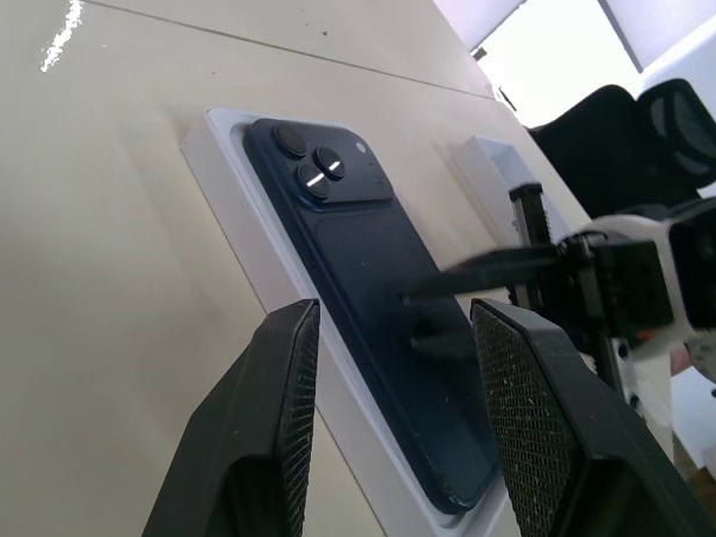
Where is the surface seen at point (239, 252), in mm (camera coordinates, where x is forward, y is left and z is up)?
(173, 44, 6)

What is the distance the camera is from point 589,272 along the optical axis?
19.1 centimetres

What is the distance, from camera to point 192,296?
15.2cm

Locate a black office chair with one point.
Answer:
(636, 141)

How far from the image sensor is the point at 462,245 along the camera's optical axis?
32.5cm

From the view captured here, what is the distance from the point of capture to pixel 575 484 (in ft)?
0.197

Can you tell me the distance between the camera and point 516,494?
0.077m

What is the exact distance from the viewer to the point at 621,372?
184 millimetres

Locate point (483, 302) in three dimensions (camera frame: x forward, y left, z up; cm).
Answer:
(10.2, -2.7, -0.7)

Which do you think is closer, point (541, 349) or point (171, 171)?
point (541, 349)

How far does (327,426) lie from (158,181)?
10.7cm

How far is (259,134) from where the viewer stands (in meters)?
0.177

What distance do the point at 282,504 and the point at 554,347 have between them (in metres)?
0.047

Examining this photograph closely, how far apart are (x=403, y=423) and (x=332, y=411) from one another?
0.080 ft

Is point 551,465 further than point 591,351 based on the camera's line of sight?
No

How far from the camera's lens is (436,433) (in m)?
0.161

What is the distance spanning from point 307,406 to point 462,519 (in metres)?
0.109

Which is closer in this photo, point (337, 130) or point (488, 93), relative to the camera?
point (337, 130)
